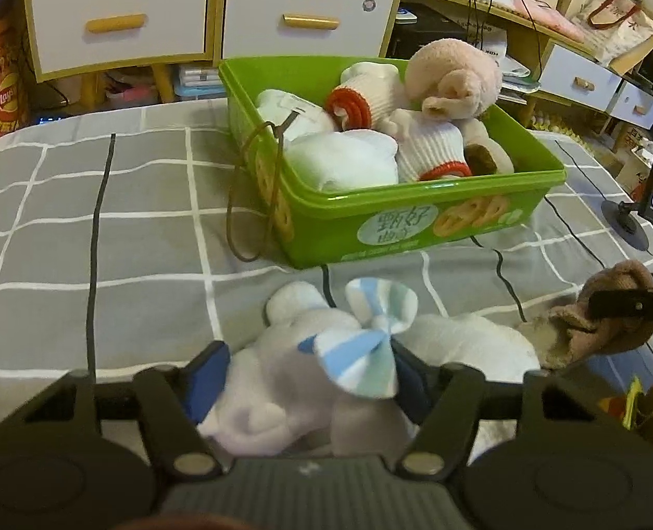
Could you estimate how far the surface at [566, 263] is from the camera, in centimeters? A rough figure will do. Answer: 31 centimeters
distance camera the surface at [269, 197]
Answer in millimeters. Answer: 241 millimeters
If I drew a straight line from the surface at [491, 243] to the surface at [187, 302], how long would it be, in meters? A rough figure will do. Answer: 0.23 meters
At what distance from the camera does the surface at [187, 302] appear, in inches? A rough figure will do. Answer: 8 inches
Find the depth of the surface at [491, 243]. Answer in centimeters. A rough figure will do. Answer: 30 centimeters
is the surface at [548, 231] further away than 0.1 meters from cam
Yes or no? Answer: yes
